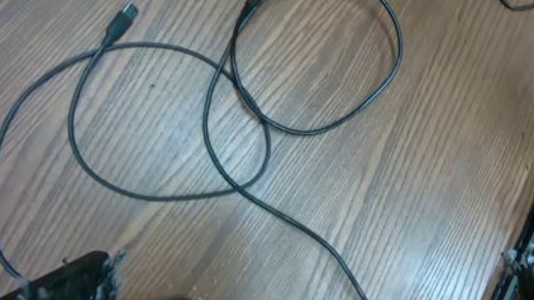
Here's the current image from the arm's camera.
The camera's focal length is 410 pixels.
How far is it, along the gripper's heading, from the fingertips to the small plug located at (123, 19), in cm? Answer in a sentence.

Along the tool axis, the small plug located at (123, 19) sits beyond the tool tip by 34.1 centimeters.

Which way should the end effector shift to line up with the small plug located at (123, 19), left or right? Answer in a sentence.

To line up with the small plug located at (123, 19), the gripper must shift left.

